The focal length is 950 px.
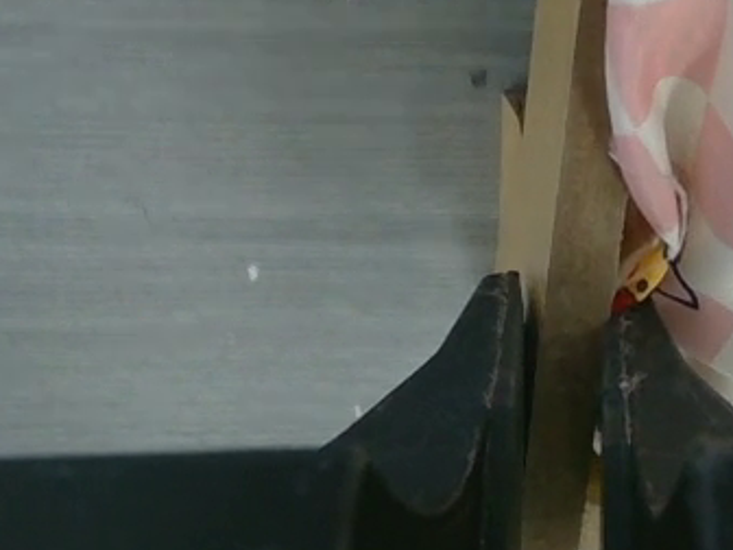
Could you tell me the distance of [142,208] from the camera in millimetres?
239

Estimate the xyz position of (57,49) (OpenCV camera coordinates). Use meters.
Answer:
(-0.067, -0.051, 0.226)

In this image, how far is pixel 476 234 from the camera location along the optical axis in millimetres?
235

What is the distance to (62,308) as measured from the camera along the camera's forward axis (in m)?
0.251

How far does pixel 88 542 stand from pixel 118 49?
204 millimetres

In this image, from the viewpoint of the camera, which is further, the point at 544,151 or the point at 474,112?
the point at 474,112

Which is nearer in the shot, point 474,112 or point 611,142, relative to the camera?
point 611,142

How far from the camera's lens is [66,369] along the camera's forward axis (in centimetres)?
25.8

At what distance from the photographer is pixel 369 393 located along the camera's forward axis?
25.4 centimetres

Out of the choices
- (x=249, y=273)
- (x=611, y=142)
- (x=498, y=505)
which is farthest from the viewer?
(x=249, y=273)

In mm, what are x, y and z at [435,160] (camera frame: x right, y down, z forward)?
(17, -28, 228)

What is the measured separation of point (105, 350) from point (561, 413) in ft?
0.499

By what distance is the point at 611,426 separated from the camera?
0.090m

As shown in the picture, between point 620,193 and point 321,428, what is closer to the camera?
point 620,193

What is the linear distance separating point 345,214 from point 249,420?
0.202 ft

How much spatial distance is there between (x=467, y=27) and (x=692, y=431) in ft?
0.491

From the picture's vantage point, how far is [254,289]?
24.5cm

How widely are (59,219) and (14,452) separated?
0.066 metres

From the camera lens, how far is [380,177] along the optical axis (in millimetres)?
231

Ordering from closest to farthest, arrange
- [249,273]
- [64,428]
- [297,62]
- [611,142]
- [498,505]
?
1. [498,505]
2. [611,142]
3. [297,62]
4. [249,273]
5. [64,428]

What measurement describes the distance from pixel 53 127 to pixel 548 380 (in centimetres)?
14.9

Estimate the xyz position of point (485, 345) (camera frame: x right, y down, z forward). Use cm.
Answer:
(1.4, 0.8, 11.3)

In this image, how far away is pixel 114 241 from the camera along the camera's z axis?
0.798 ft
